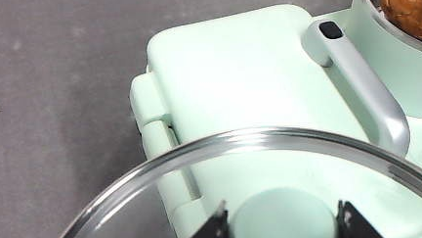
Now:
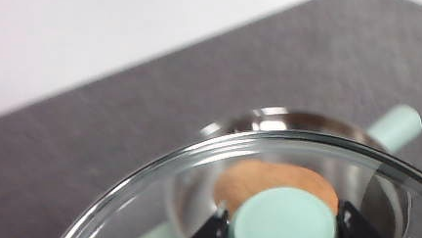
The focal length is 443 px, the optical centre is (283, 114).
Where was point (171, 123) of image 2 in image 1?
out of view
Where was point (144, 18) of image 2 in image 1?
out of view
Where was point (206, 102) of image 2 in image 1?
out of view
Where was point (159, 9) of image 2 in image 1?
out of view
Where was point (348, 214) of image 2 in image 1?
on the gripper
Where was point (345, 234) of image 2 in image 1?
on the gripper
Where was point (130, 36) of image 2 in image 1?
out of view
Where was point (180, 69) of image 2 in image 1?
out of view
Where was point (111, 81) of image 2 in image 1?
out of view
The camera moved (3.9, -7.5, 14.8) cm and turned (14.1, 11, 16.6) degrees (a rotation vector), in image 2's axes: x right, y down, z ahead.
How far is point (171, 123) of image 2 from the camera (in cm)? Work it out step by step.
In image 1: out of view, so can't triangulate
Depth by eye ~ 54.8 cm
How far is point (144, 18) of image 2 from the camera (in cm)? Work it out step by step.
In image 1: out of view, so can't triangulate
Depth by eye ~ 63.5 cm
